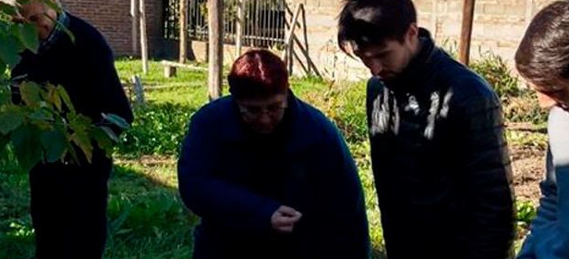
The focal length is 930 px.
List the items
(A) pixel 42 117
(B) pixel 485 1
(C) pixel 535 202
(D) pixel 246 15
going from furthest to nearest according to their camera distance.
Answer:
1. (D) pixel 246 15
2. (B) pixel 485 1
3. (C) pixel 535 202
4. (A) pixel 42 117

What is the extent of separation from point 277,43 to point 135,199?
35.0 feet

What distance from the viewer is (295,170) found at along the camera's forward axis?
9.30 feet

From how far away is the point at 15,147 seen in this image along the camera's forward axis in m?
1.84

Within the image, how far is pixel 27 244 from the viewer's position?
5.45m

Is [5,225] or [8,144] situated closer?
[8,144]

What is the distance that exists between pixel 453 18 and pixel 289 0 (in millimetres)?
4098

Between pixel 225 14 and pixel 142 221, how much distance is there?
44.1 feet

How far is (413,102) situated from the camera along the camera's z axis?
8.20ft

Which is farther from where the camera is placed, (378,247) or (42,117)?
(378,247)

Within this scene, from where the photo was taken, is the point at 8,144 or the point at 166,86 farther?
the point at 166,86

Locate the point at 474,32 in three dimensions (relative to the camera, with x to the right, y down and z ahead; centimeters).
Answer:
(252, -129, 1257)

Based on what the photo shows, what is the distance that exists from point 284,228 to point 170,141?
6.37m

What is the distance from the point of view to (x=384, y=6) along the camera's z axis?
2437 millimetres

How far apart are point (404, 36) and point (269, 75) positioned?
16.9 inches

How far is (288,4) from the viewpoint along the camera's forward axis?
1659cm

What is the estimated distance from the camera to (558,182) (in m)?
2.36

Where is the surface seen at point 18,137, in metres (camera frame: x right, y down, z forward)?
(-0.53, 0.02, 1.84)

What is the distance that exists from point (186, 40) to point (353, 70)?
421 centimetres

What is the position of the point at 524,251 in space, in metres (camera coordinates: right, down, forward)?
(0.63, 0.32, 2.50)

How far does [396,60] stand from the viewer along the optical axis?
2.46 meters

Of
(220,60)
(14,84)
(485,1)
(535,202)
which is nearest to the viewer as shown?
(14,84)

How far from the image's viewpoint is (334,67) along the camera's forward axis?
1571cm
